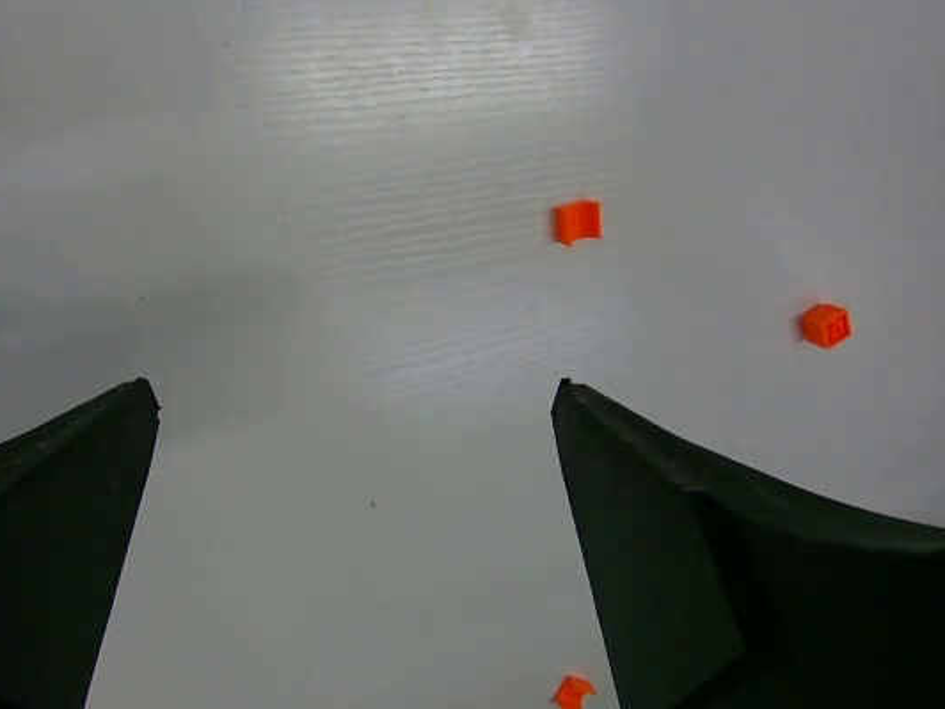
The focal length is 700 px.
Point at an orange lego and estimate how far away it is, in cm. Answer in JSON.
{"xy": [825, 324], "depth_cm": 34.2}
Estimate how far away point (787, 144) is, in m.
0.318
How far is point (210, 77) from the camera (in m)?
0.236
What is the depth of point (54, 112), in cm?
22.4
